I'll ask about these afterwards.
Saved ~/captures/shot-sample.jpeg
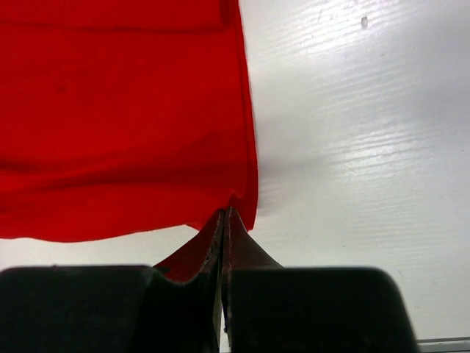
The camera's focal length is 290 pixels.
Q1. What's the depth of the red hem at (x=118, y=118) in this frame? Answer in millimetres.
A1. Maybe 201 mm.

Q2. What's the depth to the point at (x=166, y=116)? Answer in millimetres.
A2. Maybe 195 mm.

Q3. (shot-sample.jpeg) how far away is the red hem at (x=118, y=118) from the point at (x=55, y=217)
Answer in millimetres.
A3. approx 109 mm

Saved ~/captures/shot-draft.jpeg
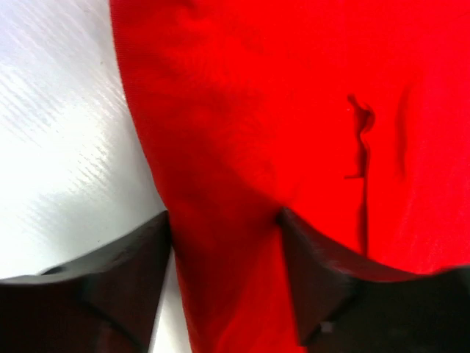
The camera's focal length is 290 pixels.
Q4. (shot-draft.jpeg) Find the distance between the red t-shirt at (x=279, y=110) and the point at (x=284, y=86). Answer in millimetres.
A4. approx 11 mm

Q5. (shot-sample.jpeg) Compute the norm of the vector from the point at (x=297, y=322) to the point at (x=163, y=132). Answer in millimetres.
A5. Somewhere around 185 mm.

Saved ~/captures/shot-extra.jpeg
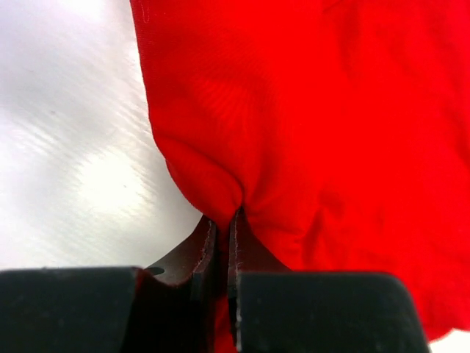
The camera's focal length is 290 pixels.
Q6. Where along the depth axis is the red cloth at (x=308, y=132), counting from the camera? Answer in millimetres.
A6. Depth: 145 mm.

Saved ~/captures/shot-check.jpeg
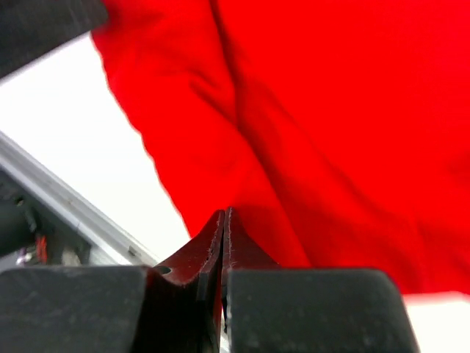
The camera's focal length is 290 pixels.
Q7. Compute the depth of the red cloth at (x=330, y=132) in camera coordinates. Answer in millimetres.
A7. Depth: 153 mm.

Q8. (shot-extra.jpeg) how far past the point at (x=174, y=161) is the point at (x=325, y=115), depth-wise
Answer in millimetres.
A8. Looks like 21 mm.

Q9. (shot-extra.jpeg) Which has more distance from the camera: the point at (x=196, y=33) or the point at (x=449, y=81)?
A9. Looks like the point at (x=449, y=81).

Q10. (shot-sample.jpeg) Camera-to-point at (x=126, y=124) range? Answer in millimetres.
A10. Depth: 202 mm.

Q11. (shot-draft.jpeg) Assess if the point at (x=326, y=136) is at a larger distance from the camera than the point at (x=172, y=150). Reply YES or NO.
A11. YES

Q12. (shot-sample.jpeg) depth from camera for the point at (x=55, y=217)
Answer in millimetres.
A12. Estimated at 239 mm.

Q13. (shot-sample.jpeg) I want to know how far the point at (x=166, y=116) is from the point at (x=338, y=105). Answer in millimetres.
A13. Somewhere around 112 mm.

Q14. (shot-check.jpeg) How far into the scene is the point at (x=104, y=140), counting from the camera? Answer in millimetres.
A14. That's 253 mm.

